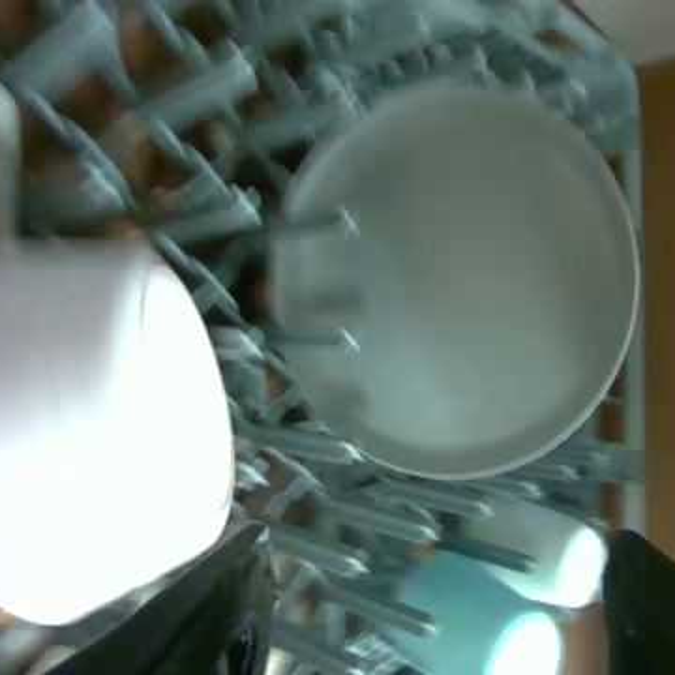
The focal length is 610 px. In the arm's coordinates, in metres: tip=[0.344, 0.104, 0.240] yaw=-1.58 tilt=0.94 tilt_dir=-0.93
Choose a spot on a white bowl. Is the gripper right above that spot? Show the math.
White bowl: pixel (60, 432)
Spot straight below the gripper: (119, 473)
Offset right in the picture ≈ -0.016 m
Offset up in the picture ≈ 0.013 m
Picture right, in the arm's axes = (cos(yaw), sin(yaw)) = (cos(-1.58), sin(-1.58)) = (-0.009, -1.000)
Picture up, in the arm's axes = (-sin(yaw), cos(yaw)) = (1.000, -0.009)
Move = offset right × picture right + offset up × picture up = -0.016 × (-0.009, -1.000) + 0.013 × (1.000, -0.009) = (0.013, 0.016) m
Goal = tip + move = (0.344, 0.104) + (0.013, 0.016) = (0.357, 0.120) m
Length of the move = √(0.013² + 0.016²) = 0.021 m
Lined up (within 0.02 m)? 0.021 ≥ 0.02, so no
